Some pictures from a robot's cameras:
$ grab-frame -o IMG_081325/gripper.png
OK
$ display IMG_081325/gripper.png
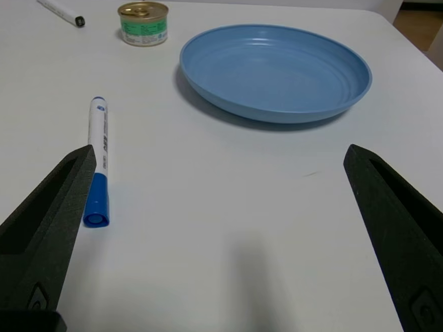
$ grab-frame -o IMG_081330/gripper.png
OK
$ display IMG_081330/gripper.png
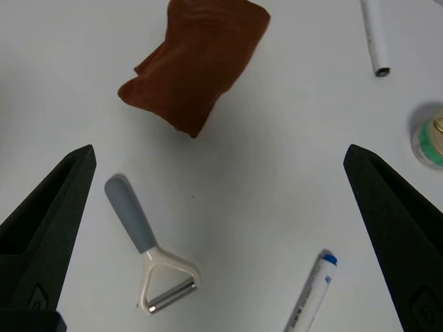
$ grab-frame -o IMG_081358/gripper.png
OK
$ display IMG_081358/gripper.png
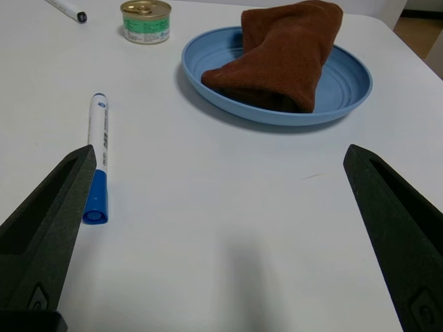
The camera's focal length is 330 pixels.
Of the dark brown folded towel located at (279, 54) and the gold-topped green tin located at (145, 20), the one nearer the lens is the dark brown folded towel.
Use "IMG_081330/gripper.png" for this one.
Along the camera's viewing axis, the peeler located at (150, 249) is 32.8 cm out.
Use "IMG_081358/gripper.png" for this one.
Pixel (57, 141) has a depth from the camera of 27.1 cm.
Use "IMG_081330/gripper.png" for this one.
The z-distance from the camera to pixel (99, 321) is 31.6 cm.
